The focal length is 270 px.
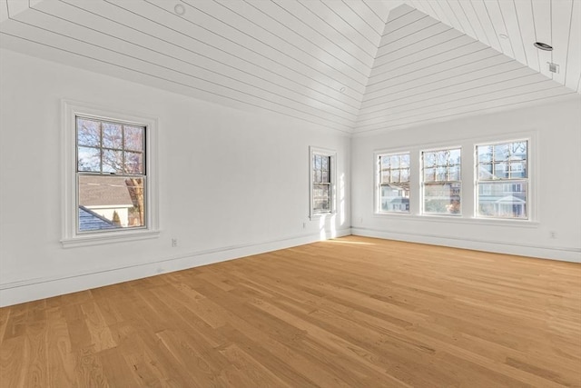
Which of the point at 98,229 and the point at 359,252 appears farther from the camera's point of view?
the point at 359,252

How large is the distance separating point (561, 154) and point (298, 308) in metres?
4.91

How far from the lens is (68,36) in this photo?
2779mm

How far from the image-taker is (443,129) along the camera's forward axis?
5590 mm

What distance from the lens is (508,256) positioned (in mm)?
4645

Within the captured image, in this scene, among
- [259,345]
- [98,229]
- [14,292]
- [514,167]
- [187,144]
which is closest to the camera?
[259,345]

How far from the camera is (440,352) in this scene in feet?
6.16

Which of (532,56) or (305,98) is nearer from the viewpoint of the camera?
(532,56)

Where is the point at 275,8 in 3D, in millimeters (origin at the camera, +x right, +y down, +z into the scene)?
(-178, -2198, 3232)

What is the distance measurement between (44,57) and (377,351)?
167 inches

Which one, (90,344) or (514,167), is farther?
(514,167)

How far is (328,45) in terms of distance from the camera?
4062mm

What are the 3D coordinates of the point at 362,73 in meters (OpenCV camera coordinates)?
(1.30, -2.17, 4.90)

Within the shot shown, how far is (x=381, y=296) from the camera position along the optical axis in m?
2.89

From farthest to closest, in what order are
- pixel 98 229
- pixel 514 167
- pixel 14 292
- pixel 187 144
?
pixel 514 167
pixel 187 144
pixel 98 229
pixel 14 292

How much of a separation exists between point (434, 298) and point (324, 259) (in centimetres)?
195

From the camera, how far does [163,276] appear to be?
12.0 ft

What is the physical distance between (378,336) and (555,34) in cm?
300

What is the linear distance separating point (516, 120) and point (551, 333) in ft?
13.3

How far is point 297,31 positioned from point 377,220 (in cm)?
459

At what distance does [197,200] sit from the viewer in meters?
4.19

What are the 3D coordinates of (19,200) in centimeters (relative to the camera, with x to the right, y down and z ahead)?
(-279, 7, 280)

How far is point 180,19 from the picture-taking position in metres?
2.98
